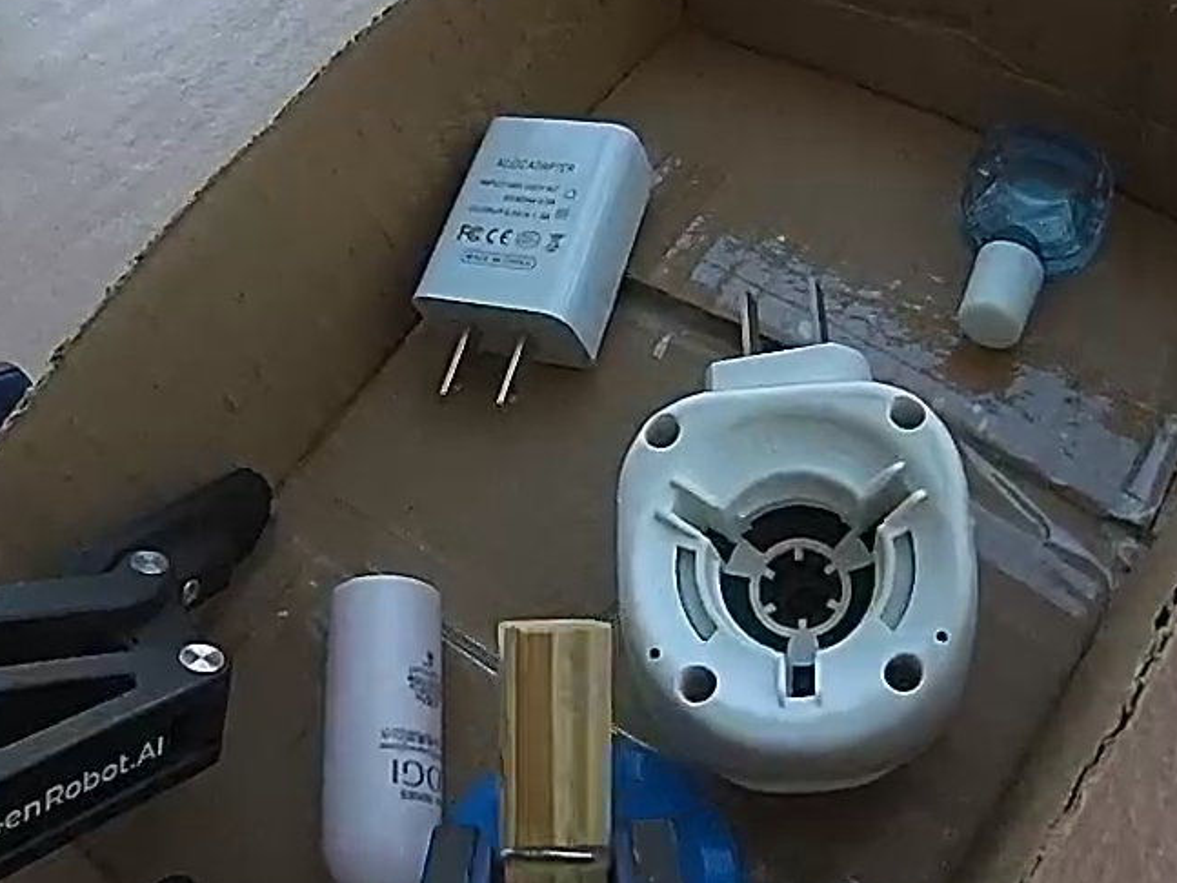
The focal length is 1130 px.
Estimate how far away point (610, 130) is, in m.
0.216
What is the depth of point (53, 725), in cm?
14.6
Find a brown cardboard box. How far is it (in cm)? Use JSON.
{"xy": [812, 30], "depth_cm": 24.2}
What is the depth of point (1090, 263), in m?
0.211
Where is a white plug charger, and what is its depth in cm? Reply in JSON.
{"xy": [539, 235], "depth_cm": 21.4}
